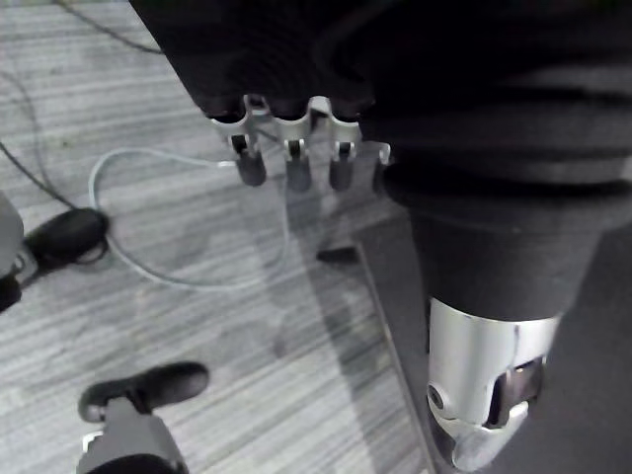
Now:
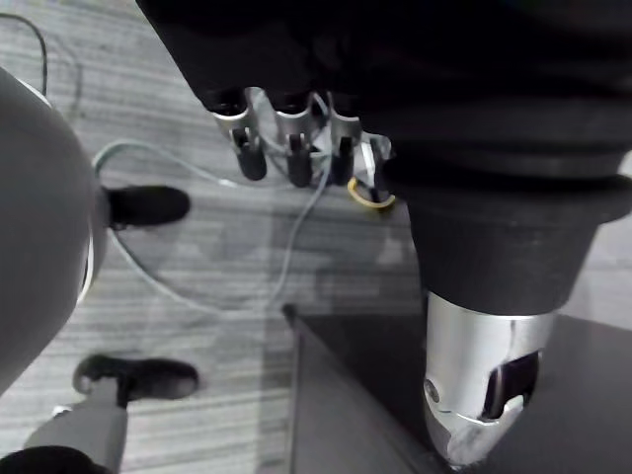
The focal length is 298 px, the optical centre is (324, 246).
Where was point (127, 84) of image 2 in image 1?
[92, 100]
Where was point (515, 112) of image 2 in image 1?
on the gripper
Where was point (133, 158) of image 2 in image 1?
[131, 168]
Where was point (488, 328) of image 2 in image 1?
on the gripper
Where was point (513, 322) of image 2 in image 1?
on the gripper
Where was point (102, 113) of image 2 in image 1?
[82, 135]
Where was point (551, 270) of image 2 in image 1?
on the gripper
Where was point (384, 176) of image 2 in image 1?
on the gripper
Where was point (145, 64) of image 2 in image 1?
[100, 75]
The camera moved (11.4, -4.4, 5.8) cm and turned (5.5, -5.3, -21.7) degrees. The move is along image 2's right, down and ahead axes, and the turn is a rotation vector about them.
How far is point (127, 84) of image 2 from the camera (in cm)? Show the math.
Same point in image 1: (92, 100)
Lens distortion: small
Corrected for the turn = (92, 100) rotated by (-5.5, 5.3, 21.7) degrees = (199, 78)
Disparity in x = 199 - 127 = 72 px
Pixels from centre = 199 - 324 = -125 px
Depth = (focal length × move right - pixels from centre × move ahead) / disparity = (298 × 11.4 - (-125) × 5.8) / 72 = (3397.2 - (-725)) / 72 = 4122.2 / 72 = 57.3 cm
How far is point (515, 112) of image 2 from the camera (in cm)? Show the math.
Same point in image 1: it moves with the camera, so can't triangulate
Depth ≈ 5.4 cm
